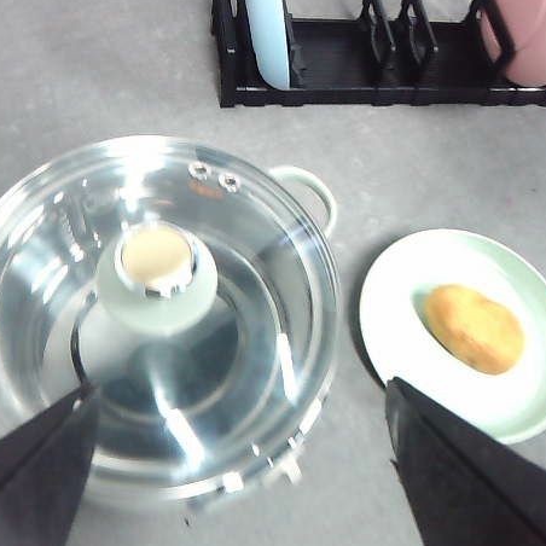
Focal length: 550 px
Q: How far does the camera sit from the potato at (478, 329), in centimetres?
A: 48.4 cm
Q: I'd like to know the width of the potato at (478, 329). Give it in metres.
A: 0.061 m
